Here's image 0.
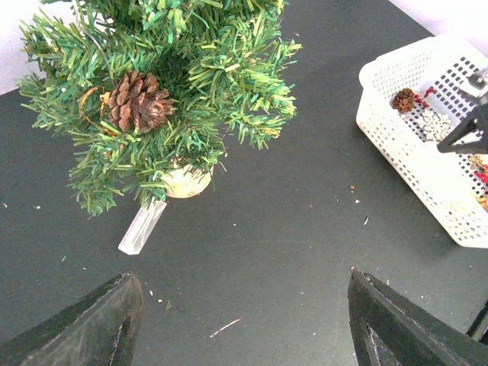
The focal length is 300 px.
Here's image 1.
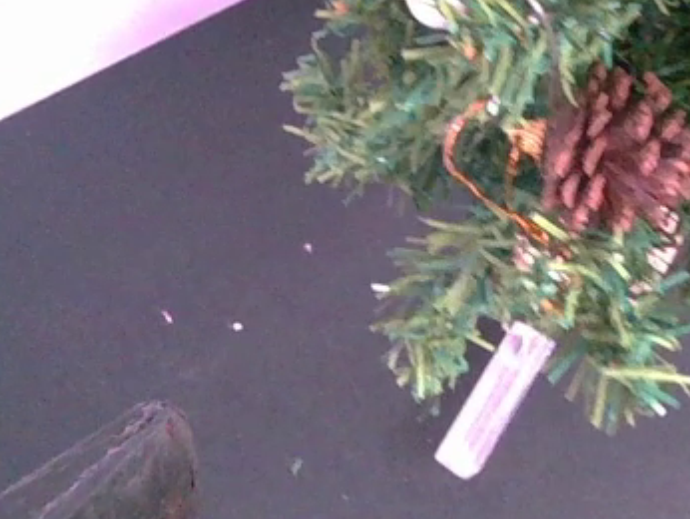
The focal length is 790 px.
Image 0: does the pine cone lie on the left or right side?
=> Left
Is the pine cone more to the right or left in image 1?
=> Right
